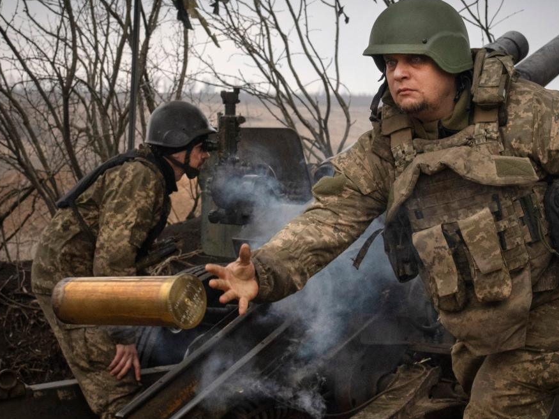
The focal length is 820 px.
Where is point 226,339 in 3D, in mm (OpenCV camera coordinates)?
(-257, 630, 3995)

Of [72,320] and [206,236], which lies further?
[206,236]

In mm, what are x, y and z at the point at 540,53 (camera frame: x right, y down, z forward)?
(1654, -989, 5116)

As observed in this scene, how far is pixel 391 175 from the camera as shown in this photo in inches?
127

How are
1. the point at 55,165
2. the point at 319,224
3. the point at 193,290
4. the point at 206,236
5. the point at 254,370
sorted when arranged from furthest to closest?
the point at 55,165, the point at 206,236, the point at 254,370, the point at 319,224, the point at 193,290

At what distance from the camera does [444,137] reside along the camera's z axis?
3155 mm

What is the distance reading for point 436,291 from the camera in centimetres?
304

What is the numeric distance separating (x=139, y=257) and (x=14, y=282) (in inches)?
113

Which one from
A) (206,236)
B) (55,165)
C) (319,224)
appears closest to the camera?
(319,224)

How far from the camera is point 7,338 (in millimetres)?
6529

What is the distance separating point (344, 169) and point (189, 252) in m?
4.81

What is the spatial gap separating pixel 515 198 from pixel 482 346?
22.4 inches

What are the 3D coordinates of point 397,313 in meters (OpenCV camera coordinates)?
(0.60, 0.53, 4.13)

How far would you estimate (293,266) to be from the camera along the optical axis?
2994 millimetres

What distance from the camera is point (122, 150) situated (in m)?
16.1

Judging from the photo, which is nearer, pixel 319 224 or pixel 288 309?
pixel 319 224

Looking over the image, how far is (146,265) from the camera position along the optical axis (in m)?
4.76

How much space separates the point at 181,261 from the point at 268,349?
355 cm

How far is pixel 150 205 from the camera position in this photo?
4.66 metres

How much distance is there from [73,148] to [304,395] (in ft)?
16.6

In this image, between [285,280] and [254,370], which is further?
[254,370]

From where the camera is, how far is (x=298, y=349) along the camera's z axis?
4.04 meters

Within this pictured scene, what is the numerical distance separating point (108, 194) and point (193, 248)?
11.2 feet
